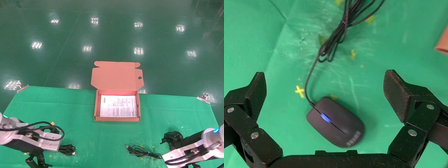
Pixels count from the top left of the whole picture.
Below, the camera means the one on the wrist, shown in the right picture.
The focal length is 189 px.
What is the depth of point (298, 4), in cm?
25.4
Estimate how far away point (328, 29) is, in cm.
27.1
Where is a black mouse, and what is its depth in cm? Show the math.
Position in the image: (335, 121)
Edge pixels: (326, 138), (347, 109)
Apparent size = √((347 - 326)² + (138 - 109)²) = 36 px
True size ≈ 6.1 cm
Depth = focal length · true size / apparent size = 189 · 6.1 / 36 = 32.0 cm
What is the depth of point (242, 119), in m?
0.09
